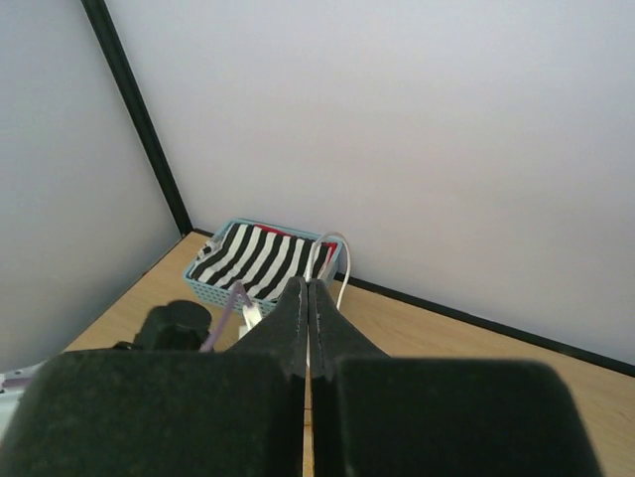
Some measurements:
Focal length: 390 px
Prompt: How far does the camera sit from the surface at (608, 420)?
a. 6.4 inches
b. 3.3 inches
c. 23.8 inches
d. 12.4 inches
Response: c

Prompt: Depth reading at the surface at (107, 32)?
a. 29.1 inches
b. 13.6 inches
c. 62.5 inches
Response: a

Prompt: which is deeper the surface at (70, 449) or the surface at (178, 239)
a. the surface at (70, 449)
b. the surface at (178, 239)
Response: b

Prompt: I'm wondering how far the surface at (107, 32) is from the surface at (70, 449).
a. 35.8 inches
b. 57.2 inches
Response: a

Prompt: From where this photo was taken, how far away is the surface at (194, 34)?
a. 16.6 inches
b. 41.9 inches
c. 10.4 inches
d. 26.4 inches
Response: d

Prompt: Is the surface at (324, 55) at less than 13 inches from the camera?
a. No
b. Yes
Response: a

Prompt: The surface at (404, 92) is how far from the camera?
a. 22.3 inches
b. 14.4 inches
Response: a

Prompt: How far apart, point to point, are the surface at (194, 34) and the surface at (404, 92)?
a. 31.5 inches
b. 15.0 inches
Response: b

